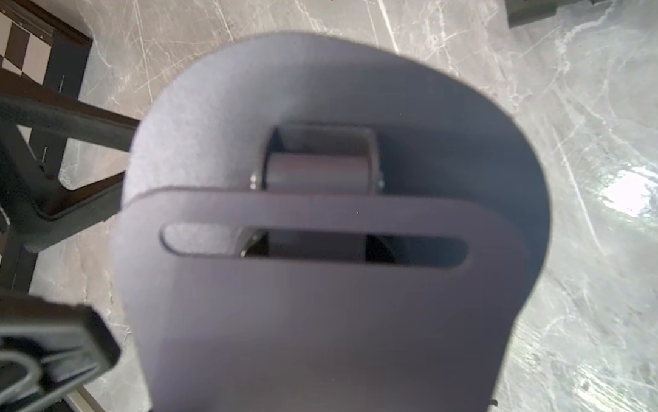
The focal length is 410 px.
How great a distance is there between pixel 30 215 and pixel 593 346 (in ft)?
0.925

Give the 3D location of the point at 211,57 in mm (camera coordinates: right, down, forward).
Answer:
(-19, -22, 63)

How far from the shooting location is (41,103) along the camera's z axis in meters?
0.130

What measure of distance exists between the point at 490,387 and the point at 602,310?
206mm

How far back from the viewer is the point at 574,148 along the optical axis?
0.754 ft

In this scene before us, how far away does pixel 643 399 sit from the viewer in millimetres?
229

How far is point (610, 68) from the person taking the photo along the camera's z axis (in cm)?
21.9

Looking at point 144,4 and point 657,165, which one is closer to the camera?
point 657,165

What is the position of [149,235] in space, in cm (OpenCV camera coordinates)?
(-2.7, 0.4, 6.1)

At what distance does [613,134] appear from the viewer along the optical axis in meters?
0.222

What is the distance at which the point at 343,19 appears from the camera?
0.914 ft

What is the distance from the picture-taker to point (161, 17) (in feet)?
1.146

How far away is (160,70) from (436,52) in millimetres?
242

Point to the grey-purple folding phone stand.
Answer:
(311, 326)

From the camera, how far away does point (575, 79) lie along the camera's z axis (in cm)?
22.6

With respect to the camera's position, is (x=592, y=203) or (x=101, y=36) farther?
(x=101, y=36)

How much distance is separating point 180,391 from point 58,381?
4.2 cm

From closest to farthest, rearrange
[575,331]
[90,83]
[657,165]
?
[657,165], [575,331], [90,83]
